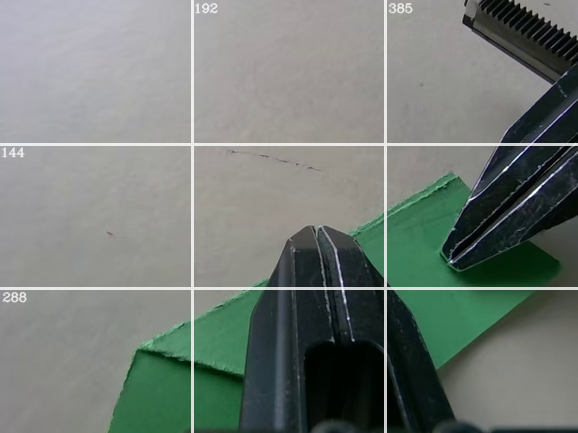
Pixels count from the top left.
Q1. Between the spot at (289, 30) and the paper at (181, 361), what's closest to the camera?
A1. The paper at (181, 361) is closest.

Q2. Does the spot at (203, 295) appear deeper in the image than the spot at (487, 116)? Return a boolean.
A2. false

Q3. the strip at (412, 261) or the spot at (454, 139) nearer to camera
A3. The strip at (412, 261), by the look of it.

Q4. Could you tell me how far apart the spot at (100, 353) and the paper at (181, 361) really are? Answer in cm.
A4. Just about 2.2 cm.

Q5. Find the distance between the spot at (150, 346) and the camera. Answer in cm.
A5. Depth: 8.8 cm.

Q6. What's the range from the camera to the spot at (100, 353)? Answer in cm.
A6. The depth is 8.8 cm.

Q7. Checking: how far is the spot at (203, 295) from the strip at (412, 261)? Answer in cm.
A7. Just about 6.2 cm.

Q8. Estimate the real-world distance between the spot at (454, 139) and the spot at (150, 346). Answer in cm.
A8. Just about 13.2 cm.

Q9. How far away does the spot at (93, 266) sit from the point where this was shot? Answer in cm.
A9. It's 10.0 cm away.

